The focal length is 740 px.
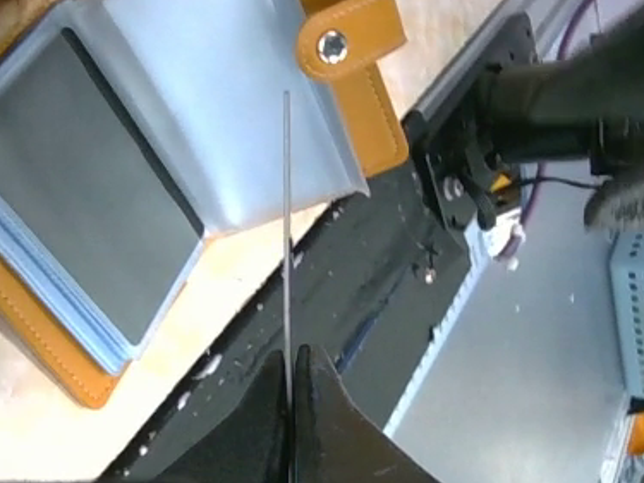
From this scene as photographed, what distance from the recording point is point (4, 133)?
19.5 cm

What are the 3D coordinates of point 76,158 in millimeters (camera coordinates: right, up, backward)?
(-72, 24, -216)

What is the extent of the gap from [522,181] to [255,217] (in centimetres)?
30.5

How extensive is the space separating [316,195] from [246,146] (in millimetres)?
30

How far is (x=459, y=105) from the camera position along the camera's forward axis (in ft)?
1.474

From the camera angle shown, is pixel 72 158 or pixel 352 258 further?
pixel 352 258

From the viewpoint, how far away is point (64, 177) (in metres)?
0.212

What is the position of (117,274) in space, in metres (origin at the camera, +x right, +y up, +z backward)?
(-0.064, -0.010, -0.229)

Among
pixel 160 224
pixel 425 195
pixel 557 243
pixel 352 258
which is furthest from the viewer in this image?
pixel 557 243

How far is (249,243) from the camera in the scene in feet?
0.983

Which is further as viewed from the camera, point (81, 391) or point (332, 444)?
point (81, 391)

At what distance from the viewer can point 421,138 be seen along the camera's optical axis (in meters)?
0.418

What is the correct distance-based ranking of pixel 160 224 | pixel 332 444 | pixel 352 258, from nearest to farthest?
1. pixel 332 444
2. pixel 160 224
3. pixel 352 258

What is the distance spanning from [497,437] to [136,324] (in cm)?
36.2

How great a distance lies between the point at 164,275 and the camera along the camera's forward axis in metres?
0.247

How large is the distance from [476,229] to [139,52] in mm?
306

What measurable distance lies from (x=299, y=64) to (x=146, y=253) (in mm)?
78

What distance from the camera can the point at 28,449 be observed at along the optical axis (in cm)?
21.3

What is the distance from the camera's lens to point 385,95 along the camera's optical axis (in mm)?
251

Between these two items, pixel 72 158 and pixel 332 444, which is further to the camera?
pixel 72 158

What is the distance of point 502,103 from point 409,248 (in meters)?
0.121

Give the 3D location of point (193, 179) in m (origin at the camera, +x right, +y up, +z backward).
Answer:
(-0.044, 0.021, -0.252)

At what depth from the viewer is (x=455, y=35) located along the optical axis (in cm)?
46.3
